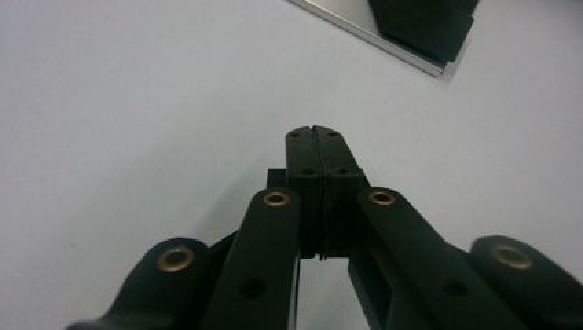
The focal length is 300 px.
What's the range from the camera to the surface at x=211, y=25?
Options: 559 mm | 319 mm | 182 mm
182 mm
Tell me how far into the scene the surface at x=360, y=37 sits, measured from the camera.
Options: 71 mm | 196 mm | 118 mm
196 mm
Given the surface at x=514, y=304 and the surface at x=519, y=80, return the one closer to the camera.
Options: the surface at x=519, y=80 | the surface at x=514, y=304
the surface at x=514, y=304
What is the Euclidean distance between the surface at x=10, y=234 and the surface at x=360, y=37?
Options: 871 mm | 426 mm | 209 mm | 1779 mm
209 mm
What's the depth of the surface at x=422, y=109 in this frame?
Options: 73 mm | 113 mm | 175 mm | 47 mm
175 mm
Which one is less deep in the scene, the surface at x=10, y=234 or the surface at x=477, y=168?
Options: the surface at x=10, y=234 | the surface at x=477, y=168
the surface at x=10, y=234
